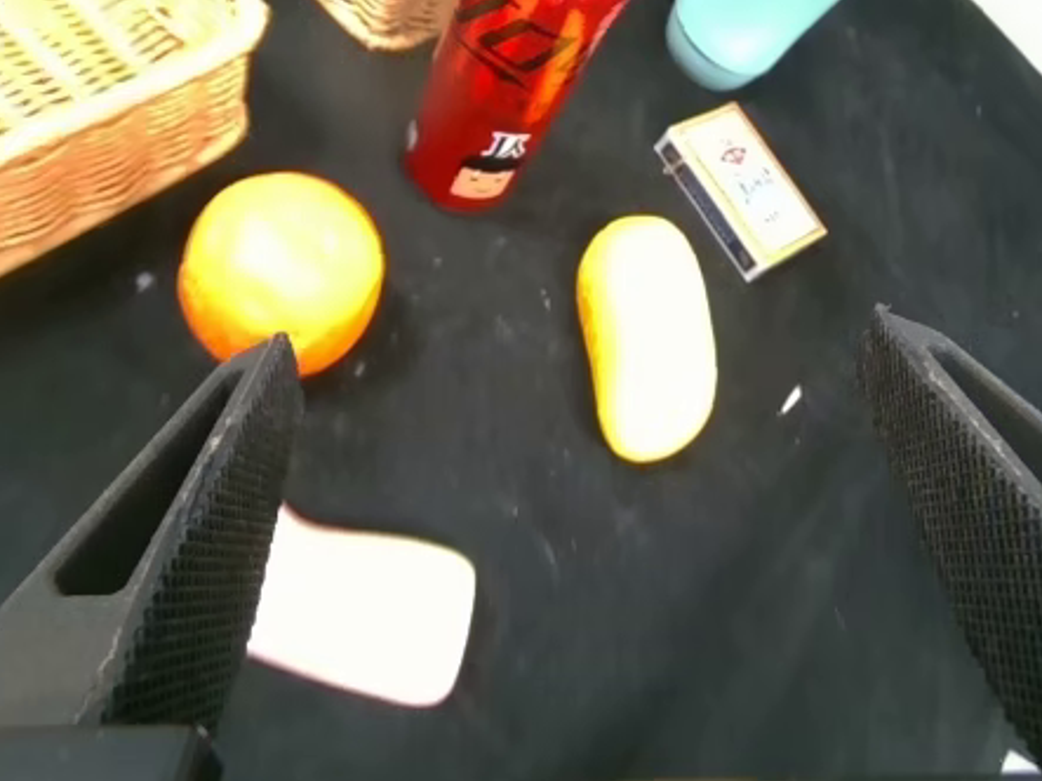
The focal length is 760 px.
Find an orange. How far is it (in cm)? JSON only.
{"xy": [283, 262], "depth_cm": 25.5}
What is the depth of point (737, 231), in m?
0.424
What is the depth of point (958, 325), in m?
0.493
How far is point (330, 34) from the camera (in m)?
0.383
